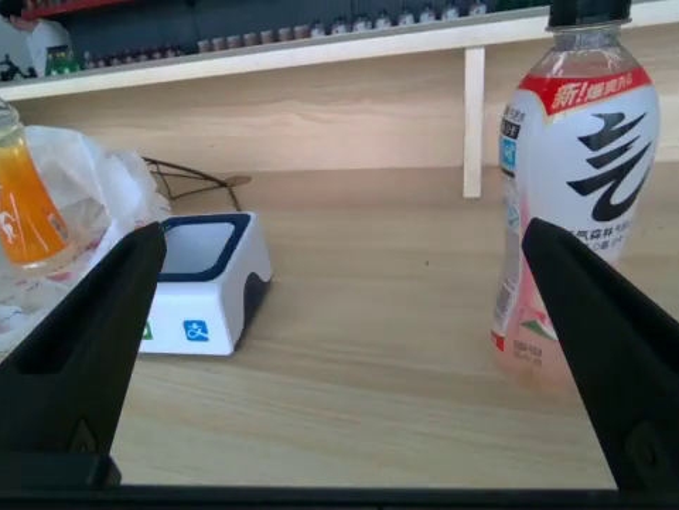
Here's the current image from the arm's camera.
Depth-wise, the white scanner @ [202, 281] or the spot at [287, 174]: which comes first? the white scanner @ [202, 281]
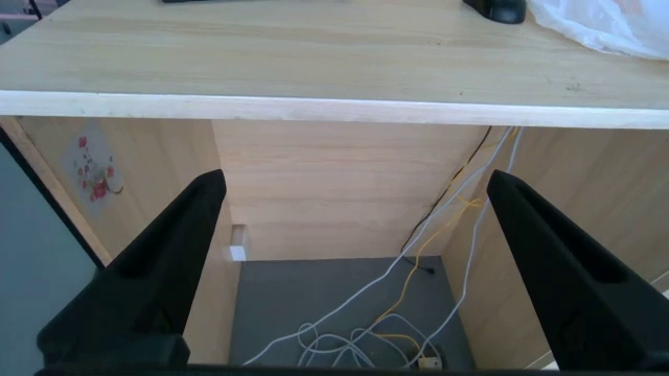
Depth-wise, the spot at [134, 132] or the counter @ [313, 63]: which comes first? the counter @ [313, 63]
